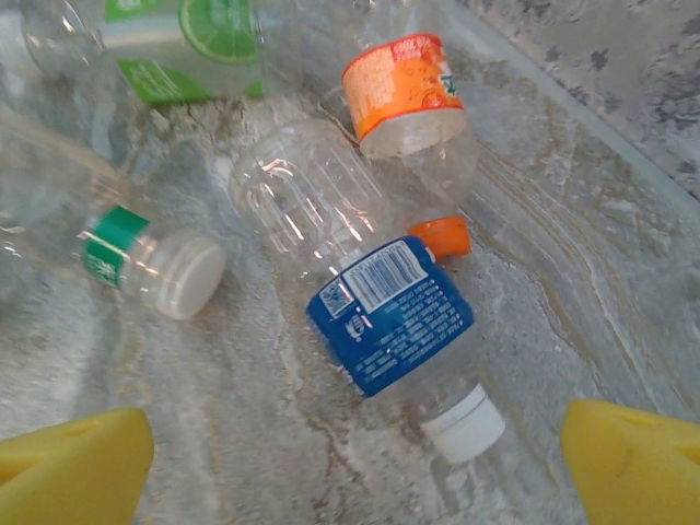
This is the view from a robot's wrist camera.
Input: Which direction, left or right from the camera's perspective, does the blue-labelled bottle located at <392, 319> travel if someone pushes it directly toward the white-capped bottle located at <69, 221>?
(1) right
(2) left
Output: 2
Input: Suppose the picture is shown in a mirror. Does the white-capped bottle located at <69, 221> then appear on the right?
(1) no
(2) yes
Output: 2
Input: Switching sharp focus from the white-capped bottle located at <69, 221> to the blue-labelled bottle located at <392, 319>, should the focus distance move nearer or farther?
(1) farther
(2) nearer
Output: 2
